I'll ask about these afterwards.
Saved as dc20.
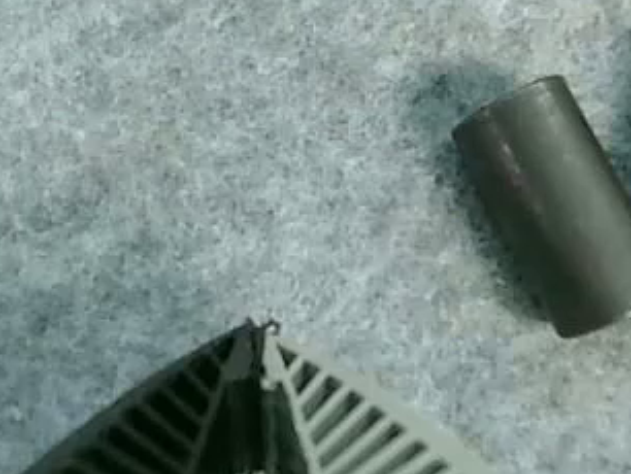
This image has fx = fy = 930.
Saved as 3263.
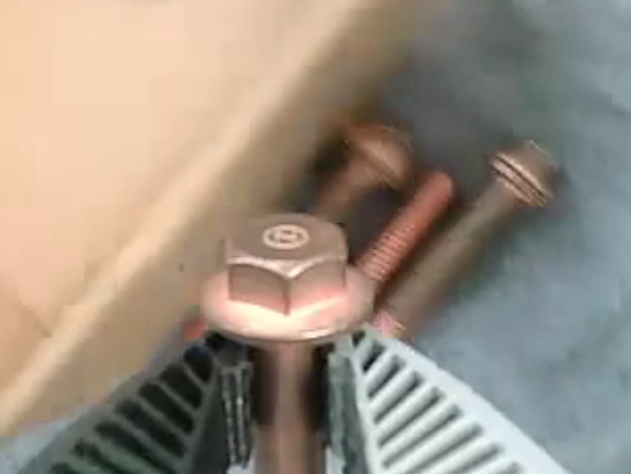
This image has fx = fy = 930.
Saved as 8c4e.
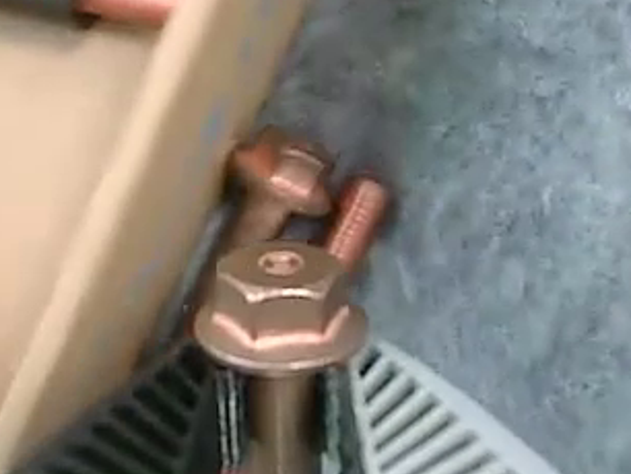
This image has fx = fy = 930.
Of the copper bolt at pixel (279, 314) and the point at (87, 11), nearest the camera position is the copper bolt at pixel (279, 314).
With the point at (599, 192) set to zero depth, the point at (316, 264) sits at -41 millimetres.
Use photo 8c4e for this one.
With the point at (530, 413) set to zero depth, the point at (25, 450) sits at -27 millimetres.
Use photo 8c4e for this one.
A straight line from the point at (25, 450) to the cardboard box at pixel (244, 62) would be 71 millimetres long.
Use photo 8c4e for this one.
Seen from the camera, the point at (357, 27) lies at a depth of 171 millimetres.
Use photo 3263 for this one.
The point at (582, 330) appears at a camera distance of 200 millimetres.
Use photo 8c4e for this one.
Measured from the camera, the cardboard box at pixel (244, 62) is 151 millimetres away.
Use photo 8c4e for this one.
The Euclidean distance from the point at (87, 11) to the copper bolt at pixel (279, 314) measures 80 millimetres.
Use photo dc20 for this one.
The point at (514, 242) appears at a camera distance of 131 millimetres.
